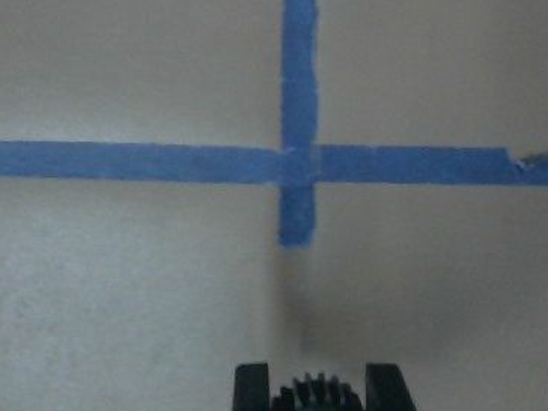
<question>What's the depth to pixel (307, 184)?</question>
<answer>7.4 inches</answer>
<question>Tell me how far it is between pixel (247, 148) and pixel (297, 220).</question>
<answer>0.9 inches</answer>
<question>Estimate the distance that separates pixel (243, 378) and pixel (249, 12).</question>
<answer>3.7 inches</answer>
